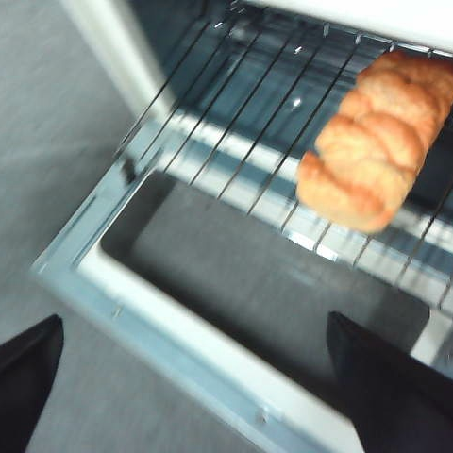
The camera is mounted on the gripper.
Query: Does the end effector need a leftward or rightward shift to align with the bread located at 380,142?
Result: Right.
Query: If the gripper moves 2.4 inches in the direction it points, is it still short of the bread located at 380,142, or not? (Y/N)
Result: Y.
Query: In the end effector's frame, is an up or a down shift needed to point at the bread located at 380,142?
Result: Up.
